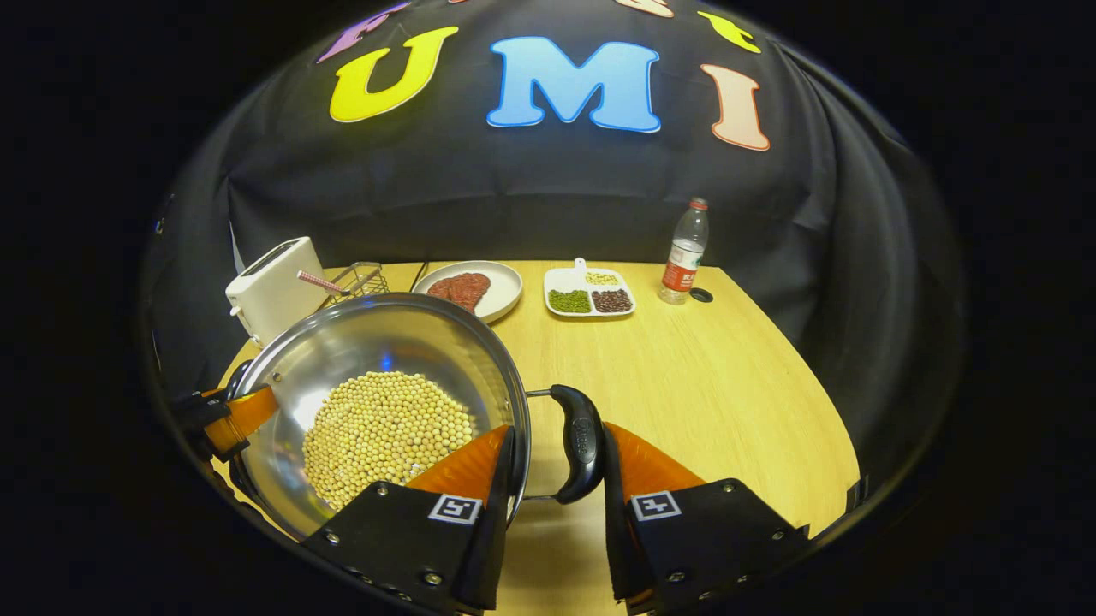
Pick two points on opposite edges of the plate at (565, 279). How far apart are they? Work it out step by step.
Actual size ≈ 16.3 cm
Opposite edges: (544, 287), (628, 287)
Size in the image = 628 − 544 = 84 px
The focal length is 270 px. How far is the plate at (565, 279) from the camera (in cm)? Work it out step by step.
Distance from the camera = focal length × actual size / size in the image = 270 × 16.3 / 84 = 52.4 cm
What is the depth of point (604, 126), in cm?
41.5
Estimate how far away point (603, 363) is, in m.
0.373
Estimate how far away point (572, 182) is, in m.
0.502
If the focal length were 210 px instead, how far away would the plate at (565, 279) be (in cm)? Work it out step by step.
Distance from the camera = focal length × actual size / size in the image = 210 × 16.3 / 84 = 40.8 cm
